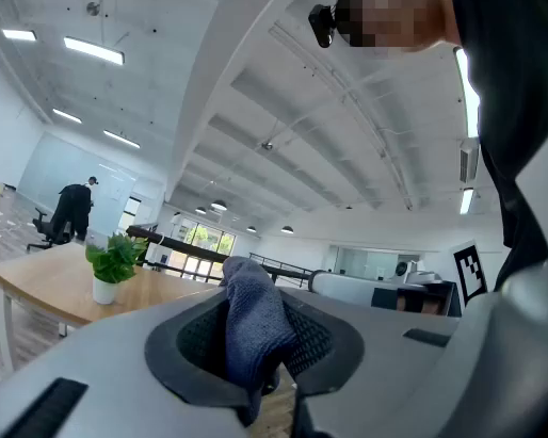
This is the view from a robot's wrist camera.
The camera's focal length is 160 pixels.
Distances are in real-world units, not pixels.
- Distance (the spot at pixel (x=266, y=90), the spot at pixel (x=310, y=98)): 76 cm
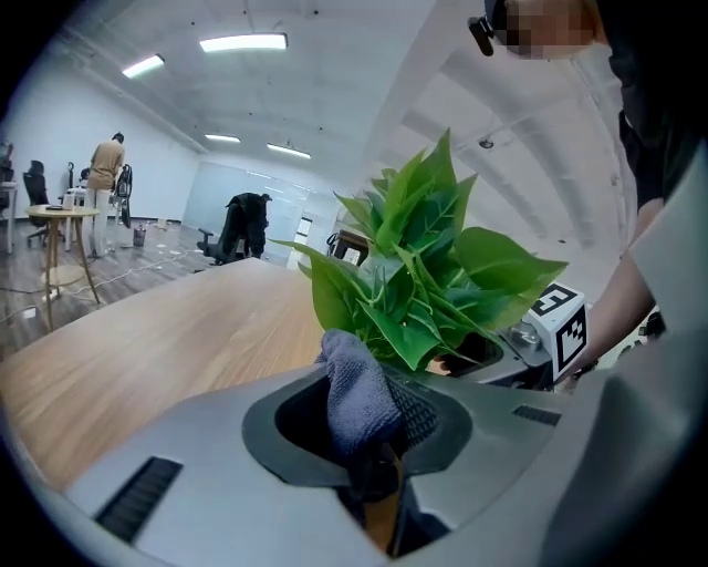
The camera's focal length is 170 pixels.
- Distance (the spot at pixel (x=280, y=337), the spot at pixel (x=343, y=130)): 459 cm
